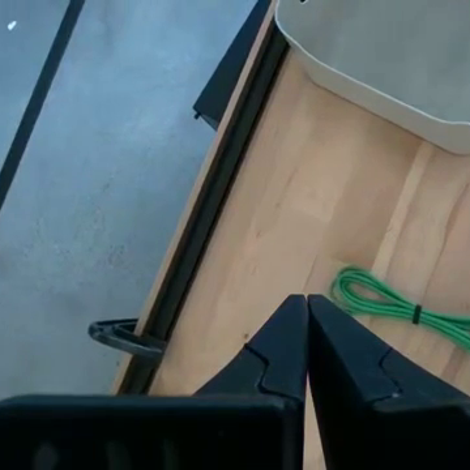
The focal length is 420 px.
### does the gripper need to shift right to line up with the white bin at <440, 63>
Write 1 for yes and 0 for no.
1

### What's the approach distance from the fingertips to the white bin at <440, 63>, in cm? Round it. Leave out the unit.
30

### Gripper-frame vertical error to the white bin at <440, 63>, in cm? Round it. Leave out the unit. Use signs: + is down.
-7

